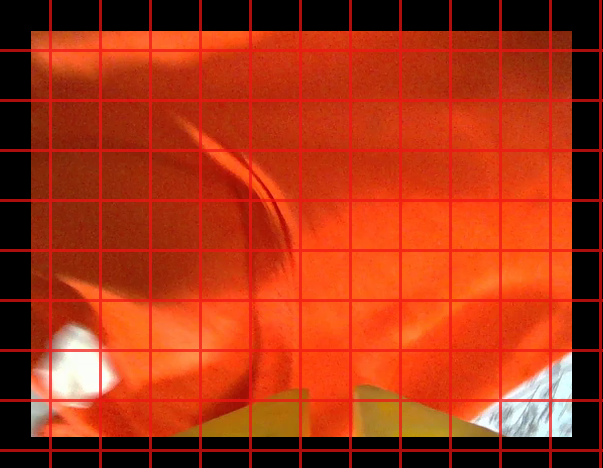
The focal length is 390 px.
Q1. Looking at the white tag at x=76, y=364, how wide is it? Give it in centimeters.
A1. About 2.3 cm

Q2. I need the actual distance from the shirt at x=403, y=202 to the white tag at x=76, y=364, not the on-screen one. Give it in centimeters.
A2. About 14.0 cm

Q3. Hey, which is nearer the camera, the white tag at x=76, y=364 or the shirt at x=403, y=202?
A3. The white tag

